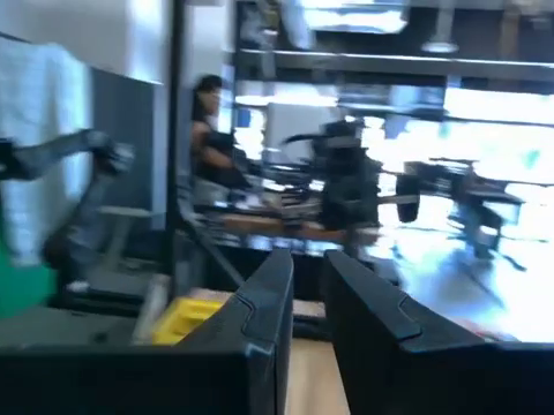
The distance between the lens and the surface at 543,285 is 3.0 m.
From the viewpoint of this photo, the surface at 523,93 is 3.1 m away.
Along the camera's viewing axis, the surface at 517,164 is 3.2 m out.
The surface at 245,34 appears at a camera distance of 2.7 m.
